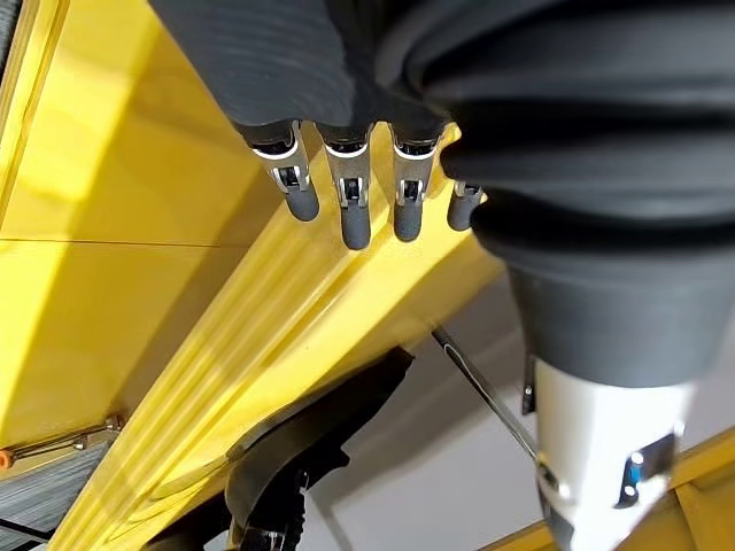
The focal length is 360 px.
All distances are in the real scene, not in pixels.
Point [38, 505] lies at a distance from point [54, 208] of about 1277 mm.
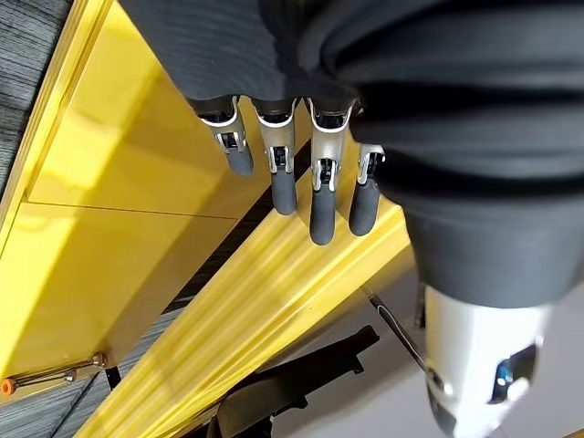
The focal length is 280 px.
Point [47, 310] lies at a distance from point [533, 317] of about 701 mm.
